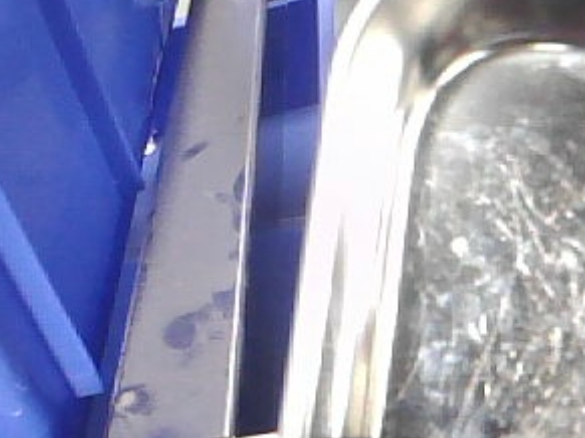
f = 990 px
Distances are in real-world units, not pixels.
As the crow flies, the point at <37, 428> to the point at <3, 380> is 2.6 centimetres.
The point at <163, 175> sits 39.2 centimetres from the camera.
Of the point at <499, 101> and the point at <3, 380>, the camera is closer to the point at <499, 101>.
Of the point at <294, 374> and the point at <143, 322>, the more remote from the camera is the point at <143, 322>.
